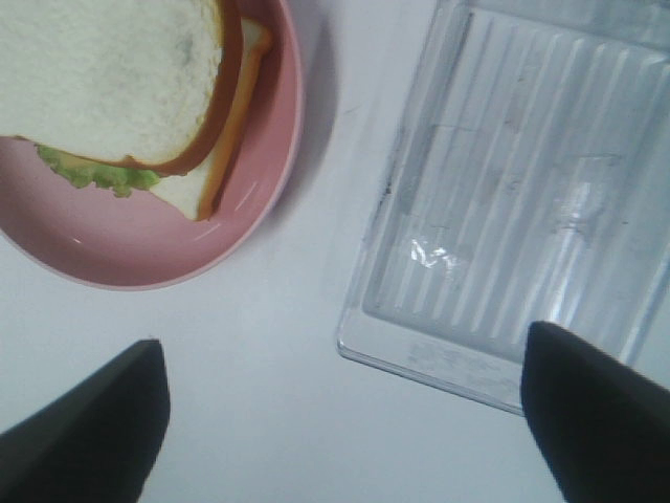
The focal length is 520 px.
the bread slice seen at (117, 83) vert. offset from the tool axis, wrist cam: Up by 5.0 cm
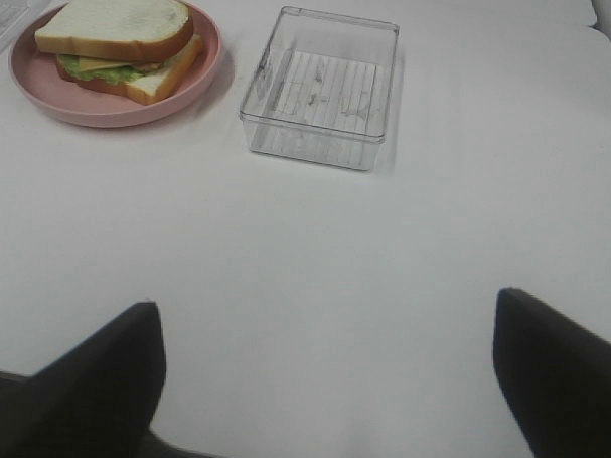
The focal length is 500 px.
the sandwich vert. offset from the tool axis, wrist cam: Up by 3.7 cm
